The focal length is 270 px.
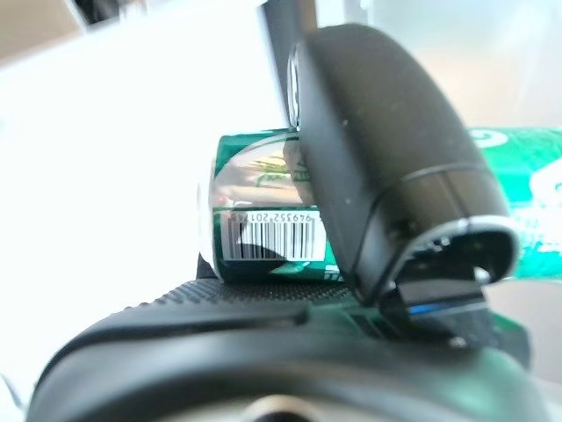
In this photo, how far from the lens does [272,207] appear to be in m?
0.068

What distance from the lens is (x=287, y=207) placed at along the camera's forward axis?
6.8cm

